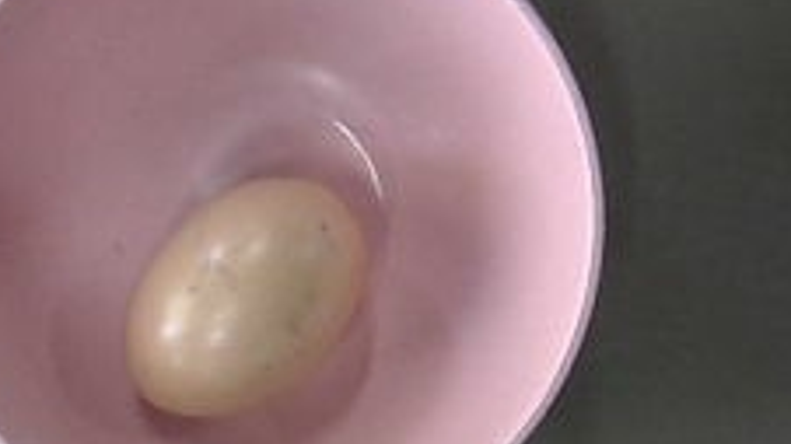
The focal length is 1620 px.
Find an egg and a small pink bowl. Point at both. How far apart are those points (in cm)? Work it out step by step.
Egg: pixel (243, 309), depth ≈ 34.0 cm
Small pink bowl: pixel (211, 33), depth ≈ 34.5 cm
Offset in the image plane ≈ 6.0 cm
Depth offset = 34.5 - 34.0 = 0.5 cm
Straight-line distance = √(offset in the image plane² + depth offset²) = √(6.0² + 0.5²) = 6.0 cm
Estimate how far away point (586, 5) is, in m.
0.357
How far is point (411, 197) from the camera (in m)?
0.357
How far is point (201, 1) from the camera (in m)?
0.336
